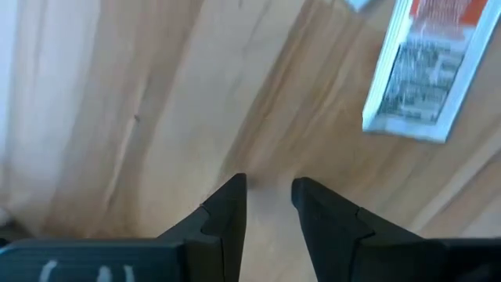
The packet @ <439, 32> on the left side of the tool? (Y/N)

N

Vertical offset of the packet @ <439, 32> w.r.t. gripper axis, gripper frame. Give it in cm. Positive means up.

6.1

